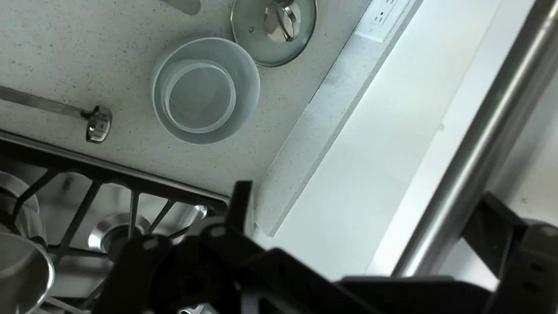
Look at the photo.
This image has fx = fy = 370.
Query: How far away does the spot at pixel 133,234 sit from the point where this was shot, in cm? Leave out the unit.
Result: 65.4
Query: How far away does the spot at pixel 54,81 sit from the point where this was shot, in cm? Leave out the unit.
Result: 52.2
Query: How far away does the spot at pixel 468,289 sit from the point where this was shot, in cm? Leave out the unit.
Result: 9.3
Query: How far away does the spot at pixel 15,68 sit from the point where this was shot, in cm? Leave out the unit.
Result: 49.1
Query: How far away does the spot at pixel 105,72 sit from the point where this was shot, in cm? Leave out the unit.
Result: 54.9
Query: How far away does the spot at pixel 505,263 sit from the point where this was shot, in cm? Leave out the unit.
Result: 12.5
